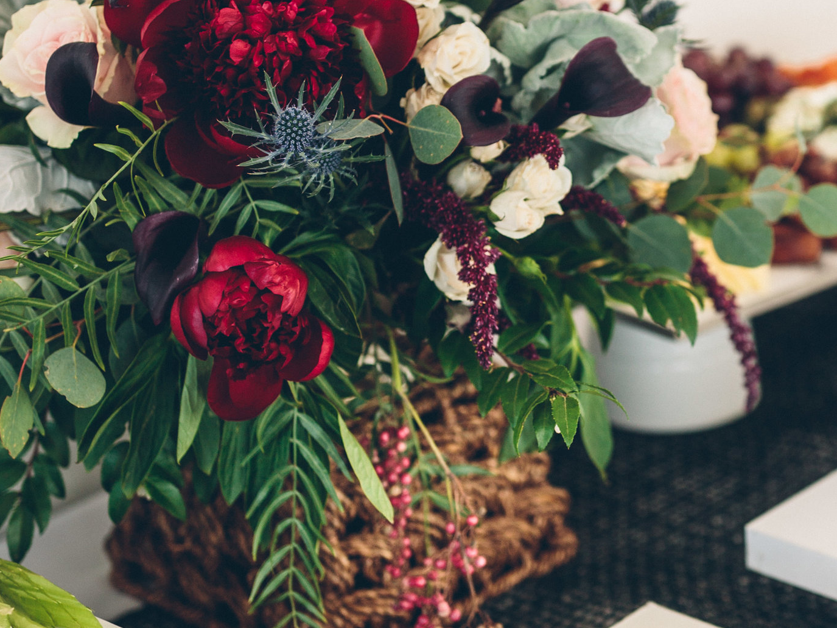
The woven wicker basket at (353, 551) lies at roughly 1.174 meters from the camera.
